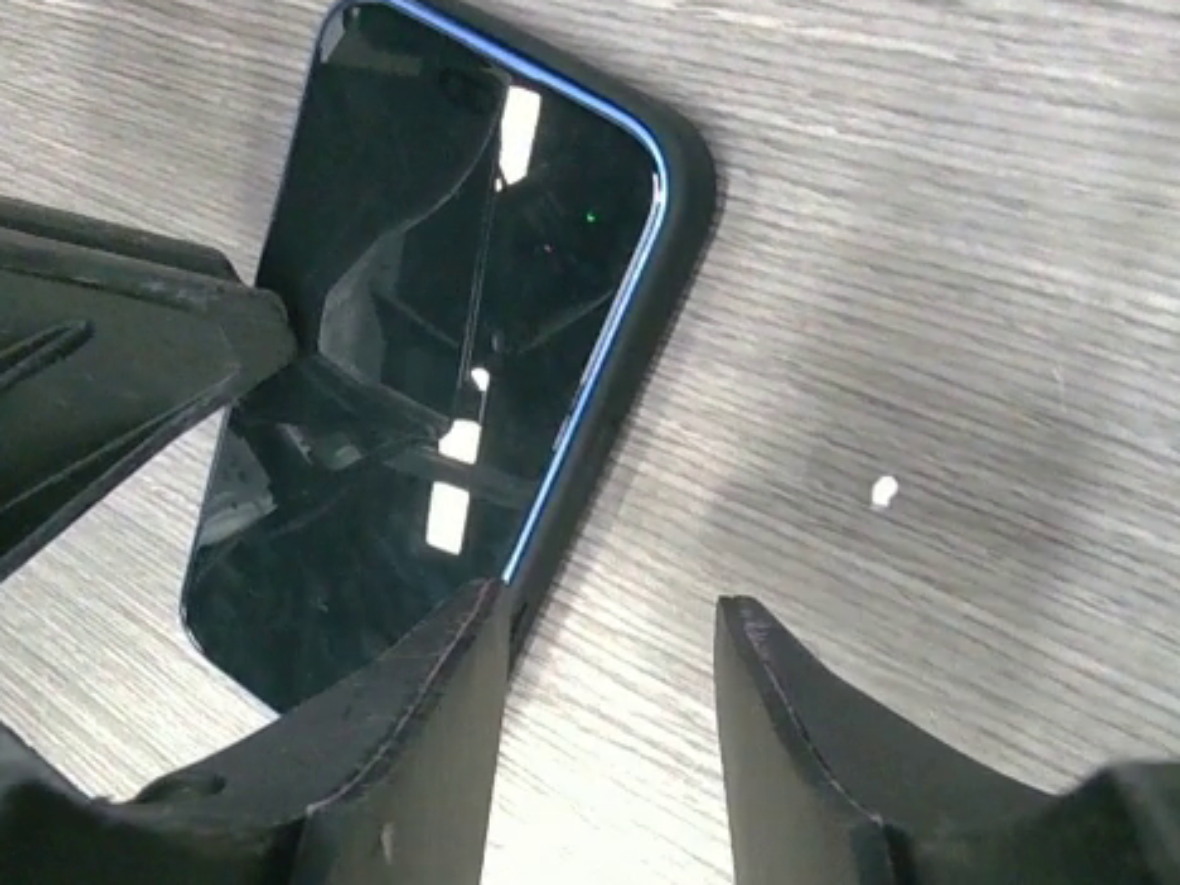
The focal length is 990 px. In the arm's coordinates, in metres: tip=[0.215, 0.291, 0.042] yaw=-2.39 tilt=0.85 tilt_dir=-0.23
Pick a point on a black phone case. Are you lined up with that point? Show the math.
Black phone case: at (697, 200)
Spot straight below the gripper: (692, 578)
Offset right in the picture ≈ 0.005 m
Offset up in the picture ≈ 0.062 m
Picture right, in the arm's axes = (cos(yaw), sin(yaw)) = (cos(-2.39), sin(-2.39)) = (-0.731, -0.683)
Picture up, in the arm's axes = (-sin(yaw), cos(yaw)) = (0.683, -0.731)
Move = offset right * picture right + offset up * picture up = 0.005 * (-0.731, -0.683) + 0.062 * (0.683, -0.731) = (0.039, -0.049) m
New position = tip + move = (0.215, 0.291) + (0.039, -0.049) = (0.254, 0.242) m
Length of the move = sqrt(0.039^2 + (-0.049)^2) = 0.063 m
Lined up (within 0.02 m)? 0.063 >= 0.02, so no
